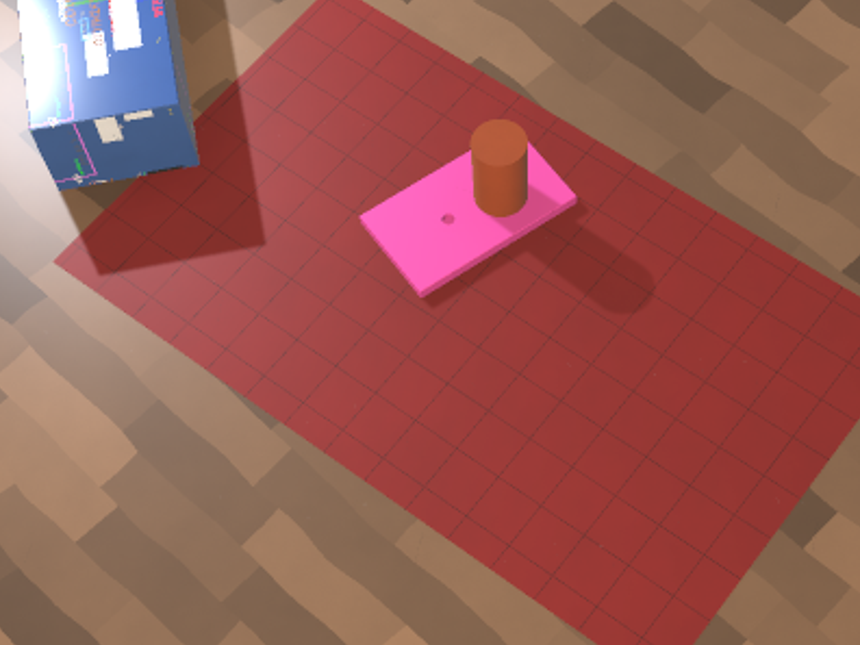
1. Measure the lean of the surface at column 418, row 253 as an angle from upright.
90 degrees.
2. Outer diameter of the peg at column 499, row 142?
3.7 cm.
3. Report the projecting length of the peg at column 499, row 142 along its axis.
5.9 cm.
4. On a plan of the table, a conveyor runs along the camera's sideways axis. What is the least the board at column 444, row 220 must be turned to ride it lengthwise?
34 degrees.
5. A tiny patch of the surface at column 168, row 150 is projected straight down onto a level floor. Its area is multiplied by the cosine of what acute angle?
90 degrees.
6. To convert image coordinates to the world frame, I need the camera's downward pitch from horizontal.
60 degrees.
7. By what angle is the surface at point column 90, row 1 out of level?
0 degrees.
